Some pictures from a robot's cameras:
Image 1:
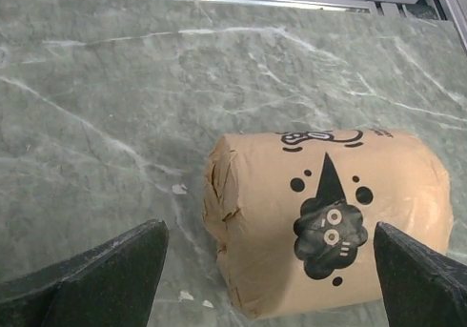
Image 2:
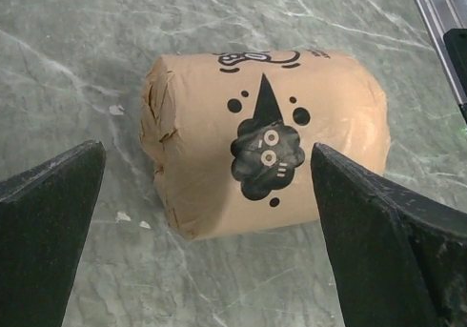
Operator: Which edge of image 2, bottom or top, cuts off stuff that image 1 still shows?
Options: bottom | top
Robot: top
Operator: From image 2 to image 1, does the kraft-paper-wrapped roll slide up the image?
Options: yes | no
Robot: no
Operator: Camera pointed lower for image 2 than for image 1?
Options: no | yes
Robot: yes
